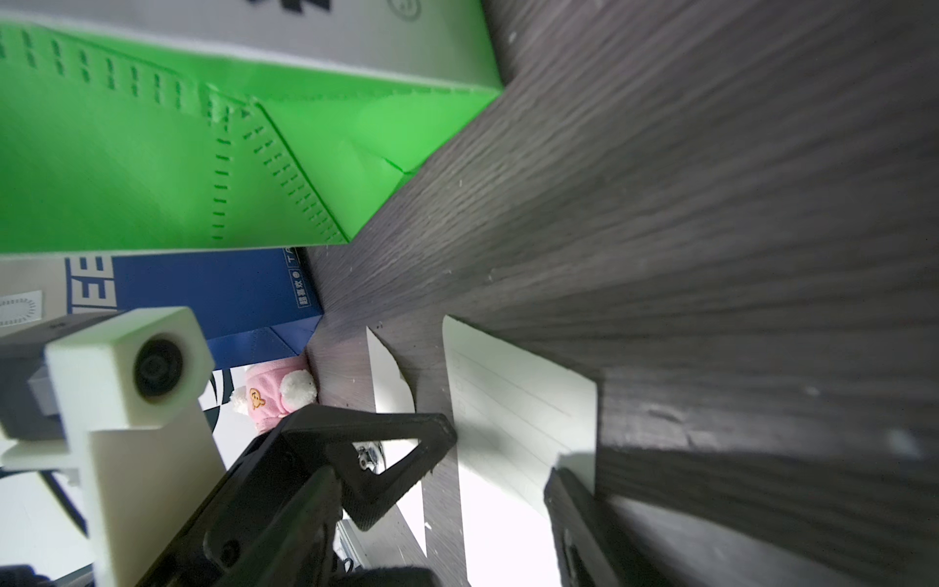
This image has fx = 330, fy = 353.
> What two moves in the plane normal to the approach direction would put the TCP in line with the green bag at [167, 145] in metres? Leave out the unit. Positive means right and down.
(-0.079, -0.082)
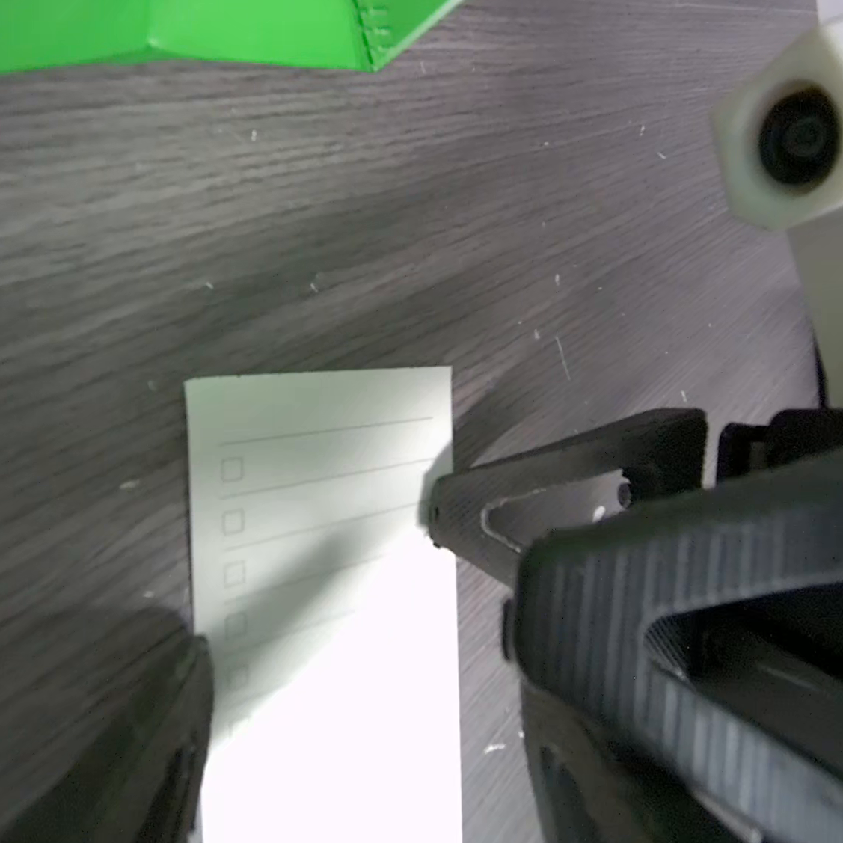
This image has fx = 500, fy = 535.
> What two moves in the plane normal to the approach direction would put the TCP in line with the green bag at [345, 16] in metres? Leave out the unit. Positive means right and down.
(-0.003, -0.104)
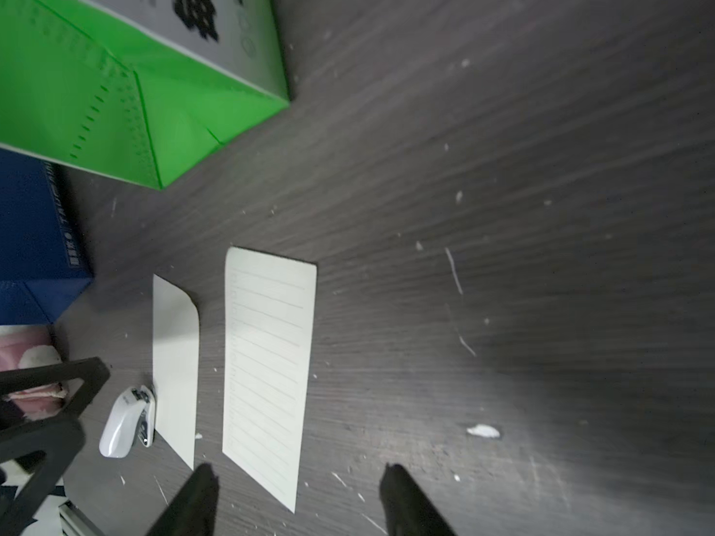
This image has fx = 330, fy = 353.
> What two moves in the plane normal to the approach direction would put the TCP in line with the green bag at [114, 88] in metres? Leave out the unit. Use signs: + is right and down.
(-0.093, -0.100)
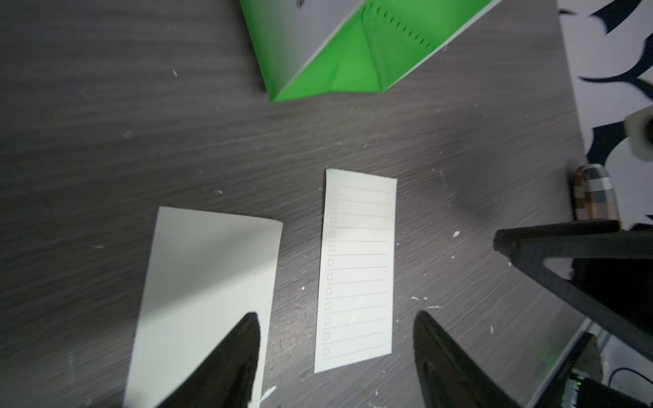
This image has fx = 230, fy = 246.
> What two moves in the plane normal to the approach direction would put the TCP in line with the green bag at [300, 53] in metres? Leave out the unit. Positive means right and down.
(-0.016, -0.096)
